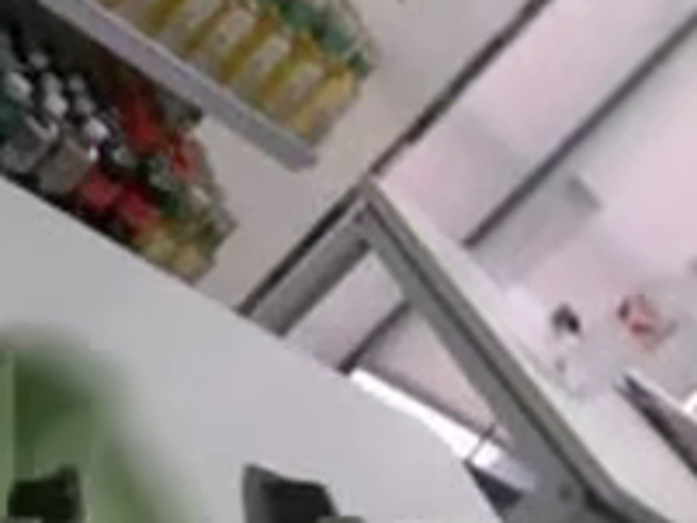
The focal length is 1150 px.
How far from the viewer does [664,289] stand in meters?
1.470

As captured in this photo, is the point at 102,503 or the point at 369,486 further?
the point at 369,486

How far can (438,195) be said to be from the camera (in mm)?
2828

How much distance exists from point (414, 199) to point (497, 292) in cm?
112.4

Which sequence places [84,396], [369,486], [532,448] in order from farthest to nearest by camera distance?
[532,448]
[369,486]
[84,396]

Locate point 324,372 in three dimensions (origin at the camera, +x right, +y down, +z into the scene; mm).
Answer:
(-19, 72, 763)

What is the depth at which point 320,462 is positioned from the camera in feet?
2.080

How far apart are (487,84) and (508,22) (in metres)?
1.008

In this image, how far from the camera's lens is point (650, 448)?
1.592 metres

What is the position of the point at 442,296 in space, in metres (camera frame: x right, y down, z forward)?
(0.107, 0.042, 1.472)

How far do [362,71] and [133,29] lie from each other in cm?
38.1

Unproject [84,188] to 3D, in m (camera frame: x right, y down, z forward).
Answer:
(-0.372, -0.103, 1.586)

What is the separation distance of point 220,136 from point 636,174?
4.551 ft

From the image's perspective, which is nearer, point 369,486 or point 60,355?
point 60,355

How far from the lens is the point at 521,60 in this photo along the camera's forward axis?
2680mm

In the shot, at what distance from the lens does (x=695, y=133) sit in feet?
9.922

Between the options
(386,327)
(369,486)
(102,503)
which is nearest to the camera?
(102,503)

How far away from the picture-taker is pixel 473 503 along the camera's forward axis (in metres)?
0.808

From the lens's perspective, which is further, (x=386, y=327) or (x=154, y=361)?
(x=386, y=327)

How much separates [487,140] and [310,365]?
6.841 ft

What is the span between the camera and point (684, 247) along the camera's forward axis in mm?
3257

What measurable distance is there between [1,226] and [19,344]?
0.092 metres

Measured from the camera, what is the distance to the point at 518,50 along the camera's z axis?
2.657m
